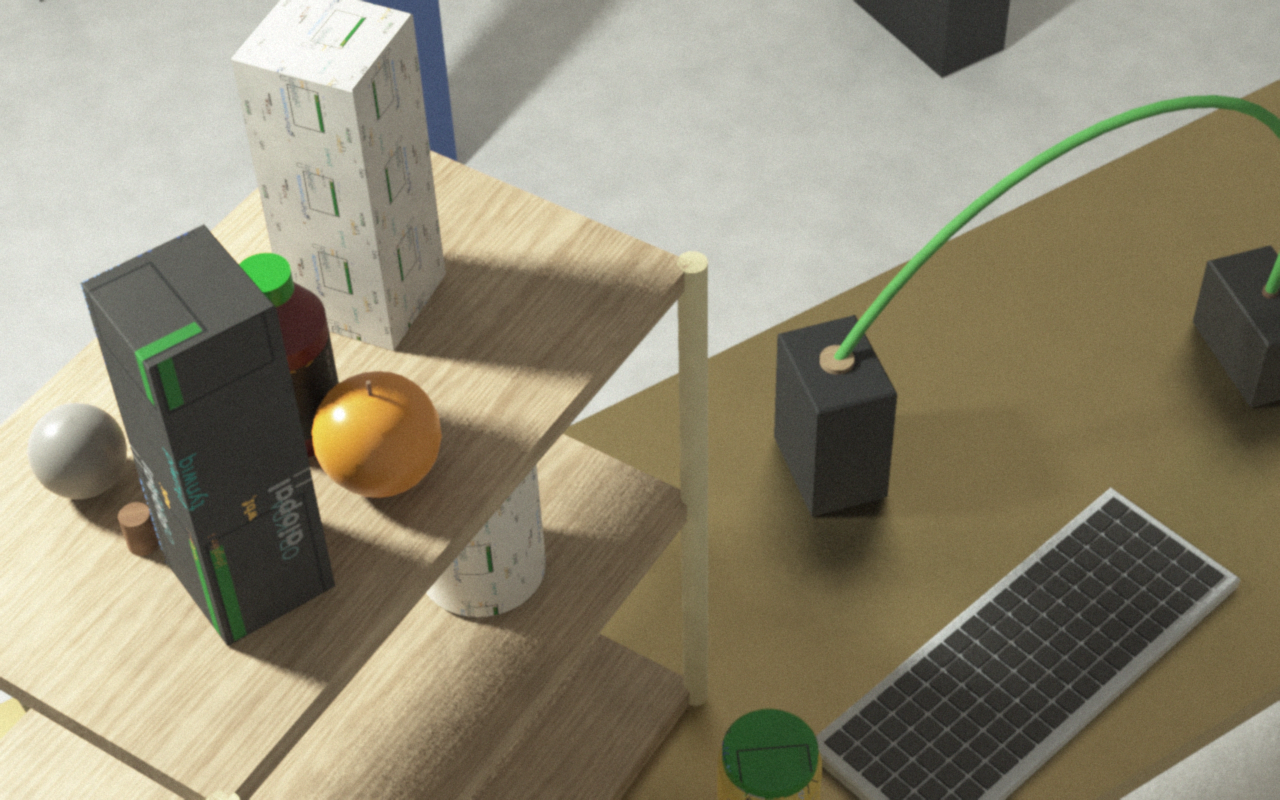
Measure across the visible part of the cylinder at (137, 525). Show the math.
Physical span ≈ 2.9 cm
Edge pixels: (130, 503), (146, 554)
Span in the image = √((146 − 130)² + (554 − 503)²) = 53 px
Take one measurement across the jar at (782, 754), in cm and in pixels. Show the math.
Physical span ≈ 7.0 cm
Edge pixels: (719, 754), (820, 754)
Span in the image = 820 − 719 = 101 px
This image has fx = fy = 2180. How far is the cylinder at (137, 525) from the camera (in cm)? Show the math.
Distance from the camera = focal length × physical span / span in the image = 2180 × 2.9 / 53 = 119.3 cm
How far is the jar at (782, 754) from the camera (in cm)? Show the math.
Distance from the camera = focal length × physical span / span in the image = 2180 × 7.0 / 101 = 151.1 cm
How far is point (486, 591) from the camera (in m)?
1.403
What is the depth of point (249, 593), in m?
1.126
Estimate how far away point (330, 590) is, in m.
1.166
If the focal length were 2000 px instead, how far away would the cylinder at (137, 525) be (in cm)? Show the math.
Distance from the camera = focal length × physical span / span in the image = 2000 × 2.9 / 53 = 109.4 cm
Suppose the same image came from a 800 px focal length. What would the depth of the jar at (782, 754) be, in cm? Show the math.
Distance from the camera = focal length × physical span / span in the image = 800 × 7.0 / 101 = 55.4 cm
